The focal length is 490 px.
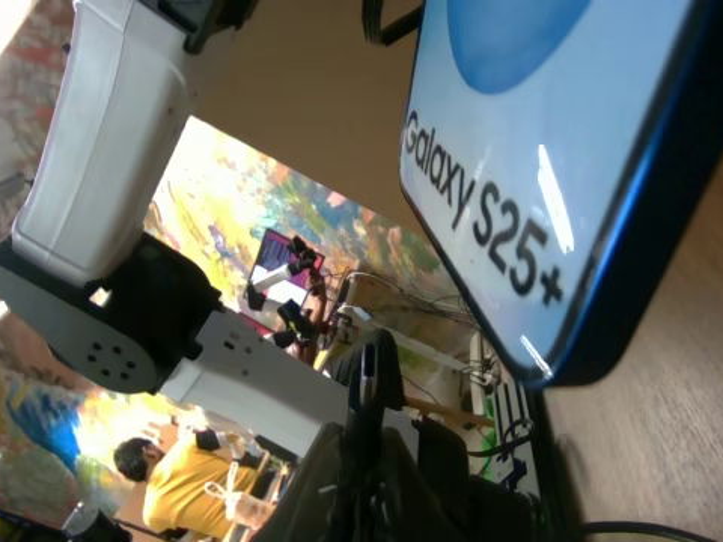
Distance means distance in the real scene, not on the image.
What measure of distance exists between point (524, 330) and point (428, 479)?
1.205 ft

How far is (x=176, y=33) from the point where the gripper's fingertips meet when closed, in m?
0.200

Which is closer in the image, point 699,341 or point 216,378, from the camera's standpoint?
point 216,378

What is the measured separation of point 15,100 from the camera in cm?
239.8

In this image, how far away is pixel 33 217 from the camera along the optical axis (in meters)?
0.281

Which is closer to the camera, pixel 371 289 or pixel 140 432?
pixel 371 289

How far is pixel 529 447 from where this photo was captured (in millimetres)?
484

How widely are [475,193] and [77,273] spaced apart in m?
0.298

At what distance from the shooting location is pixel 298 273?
2.609m

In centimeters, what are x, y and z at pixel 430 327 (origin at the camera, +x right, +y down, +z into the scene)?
(38.5, 31.6, 274.0)

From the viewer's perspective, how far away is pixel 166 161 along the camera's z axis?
280 mm

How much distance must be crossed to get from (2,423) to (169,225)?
1996mm

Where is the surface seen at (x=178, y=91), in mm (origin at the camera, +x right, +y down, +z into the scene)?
(-88, -87, 236)

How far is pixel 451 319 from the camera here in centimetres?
271.6

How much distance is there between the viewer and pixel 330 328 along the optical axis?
2.338 meters

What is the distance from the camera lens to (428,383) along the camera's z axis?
2696mm

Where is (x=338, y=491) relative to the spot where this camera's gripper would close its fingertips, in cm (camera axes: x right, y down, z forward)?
(-0.5, -0.5, -2.8)

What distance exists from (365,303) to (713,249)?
2174 millimetres

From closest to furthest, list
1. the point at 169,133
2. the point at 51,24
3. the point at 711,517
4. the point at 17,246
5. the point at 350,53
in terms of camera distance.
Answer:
the point at 169,133, the point at 17,246, the point at 711,517, the point at 350,53, the point at 51,24

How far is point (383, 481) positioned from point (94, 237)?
272 mm

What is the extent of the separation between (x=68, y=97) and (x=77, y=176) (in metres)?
0.044

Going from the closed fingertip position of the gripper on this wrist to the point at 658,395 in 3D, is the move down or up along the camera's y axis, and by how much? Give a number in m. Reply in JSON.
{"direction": "down", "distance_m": 0.068}

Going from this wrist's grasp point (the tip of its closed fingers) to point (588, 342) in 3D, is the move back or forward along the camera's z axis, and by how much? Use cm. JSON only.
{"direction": "back", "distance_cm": 4.7}

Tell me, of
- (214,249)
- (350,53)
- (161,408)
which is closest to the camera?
(350,53)

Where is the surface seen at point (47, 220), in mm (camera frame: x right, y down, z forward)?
(-179, -29, 281)

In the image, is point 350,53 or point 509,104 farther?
point 350,53

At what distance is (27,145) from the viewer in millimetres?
2490
